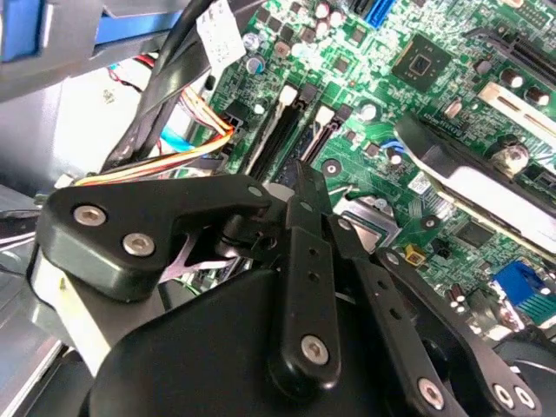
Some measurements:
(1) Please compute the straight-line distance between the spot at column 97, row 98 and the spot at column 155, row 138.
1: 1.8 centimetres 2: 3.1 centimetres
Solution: 2
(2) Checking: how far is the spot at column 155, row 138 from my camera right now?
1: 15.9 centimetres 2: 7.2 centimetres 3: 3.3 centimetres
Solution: 1
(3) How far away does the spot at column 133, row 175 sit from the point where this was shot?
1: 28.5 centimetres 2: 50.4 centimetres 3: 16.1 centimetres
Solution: 3
